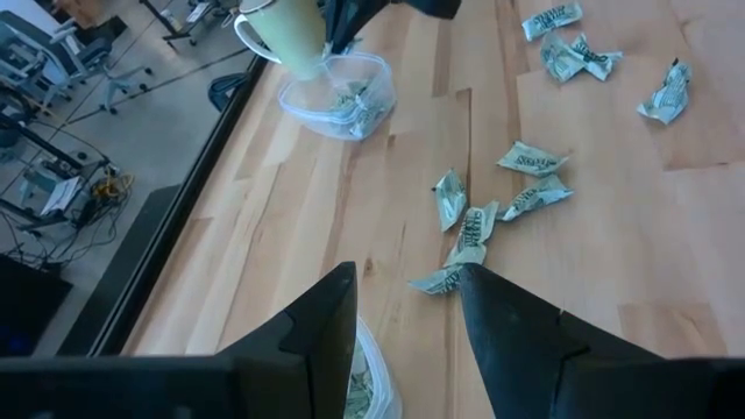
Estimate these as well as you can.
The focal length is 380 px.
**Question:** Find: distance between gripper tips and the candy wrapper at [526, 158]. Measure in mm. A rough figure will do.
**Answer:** I estimate 228 millimetres.

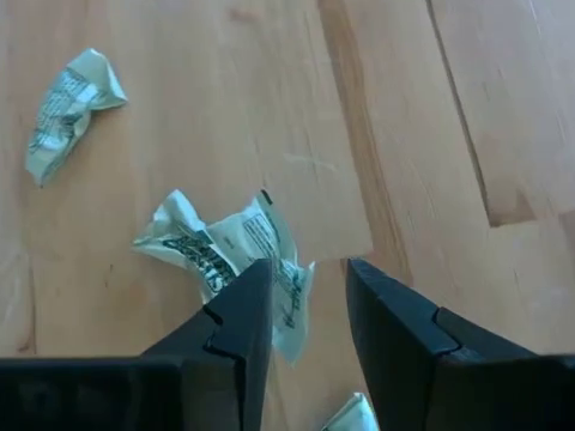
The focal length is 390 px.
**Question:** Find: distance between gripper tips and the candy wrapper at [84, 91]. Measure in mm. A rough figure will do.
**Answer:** I estimate 118 millimetres.

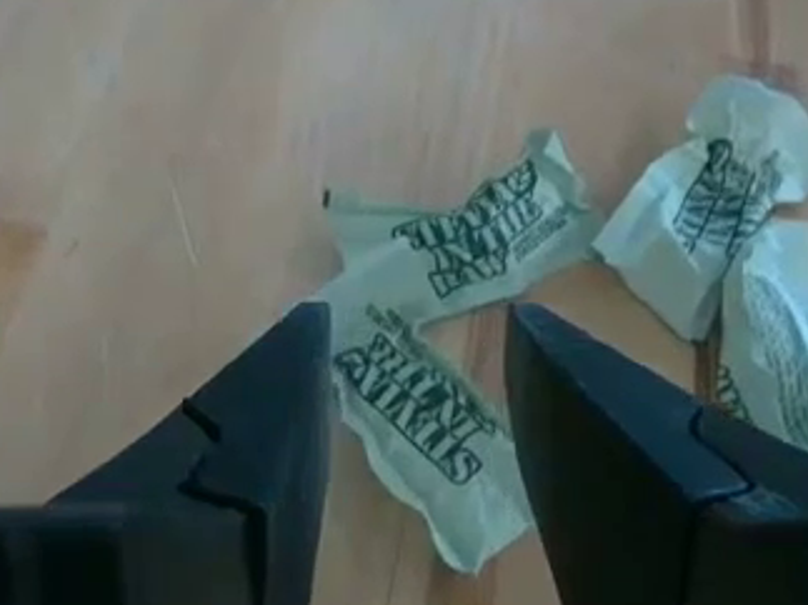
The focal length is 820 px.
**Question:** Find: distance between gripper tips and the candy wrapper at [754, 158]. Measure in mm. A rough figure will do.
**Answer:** I estimate 96 millimetres.

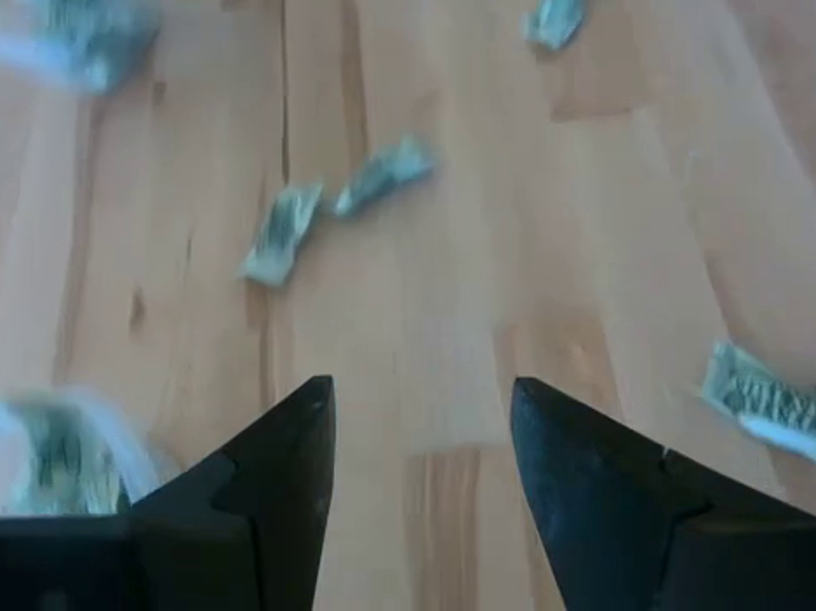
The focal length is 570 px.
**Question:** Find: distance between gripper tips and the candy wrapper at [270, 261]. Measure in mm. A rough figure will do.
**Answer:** I estimate 170 millimetres.

